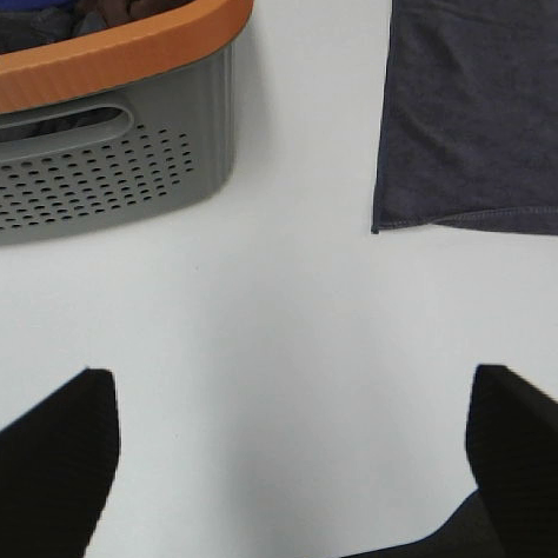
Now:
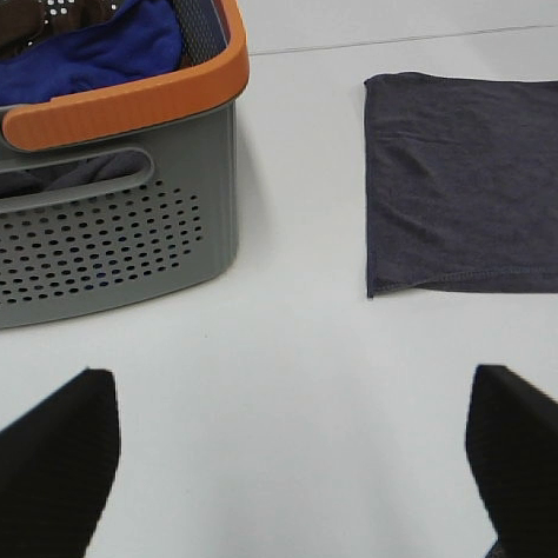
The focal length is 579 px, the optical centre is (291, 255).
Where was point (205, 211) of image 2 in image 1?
[196, 145]
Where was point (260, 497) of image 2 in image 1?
[246, 447]
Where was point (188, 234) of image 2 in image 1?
[177, 168]
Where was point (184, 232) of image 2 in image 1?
[172, 166]
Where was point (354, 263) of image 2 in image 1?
[362, 186]
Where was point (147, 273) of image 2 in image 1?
[131, 203]
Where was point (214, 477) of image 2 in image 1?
[202, 424]
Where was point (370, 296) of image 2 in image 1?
[375, 231]
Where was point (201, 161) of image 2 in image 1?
[191, 103]
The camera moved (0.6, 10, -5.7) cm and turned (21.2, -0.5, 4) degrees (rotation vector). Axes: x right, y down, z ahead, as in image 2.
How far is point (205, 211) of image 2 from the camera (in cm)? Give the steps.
Same point in image 1: (196, 145)
Lens distortion: small
With the camera's turn undone = (196, 145) rotated by (-21.2, 0.5, -4) degrees = (201, 368)
Shift in y = 368 − 211 = 157 px
Pixels from centre = 368 − 255 = 113 px
Depth = (focal length × move down − pixels from centre × move ahead) / shift = (579 × 10 − 113 × (-5.7)) / 157 = (5790 − (-644.1)) / 157 = 6434.1 / 157 = 41.0 cm
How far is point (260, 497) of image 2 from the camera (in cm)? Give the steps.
Same point in image 1: (246, 447)
Lens distortion: small
With the camera's turn undone = (246, 447) rotated by (-21.2, 0.5, -4) degrees = (267, 736)
Shift in y = 736 − 497 = 239 px
Pixels from centre = 736 − 255 = 481 px
Depth = (focal length × move down − pixels from centre × move ahead) / shift = (579 × 10 − 481 × (-5.7)) / 239 = (5790 − (-2741.7)) / 239 = 8531.7 / 239 = 35.7 cm
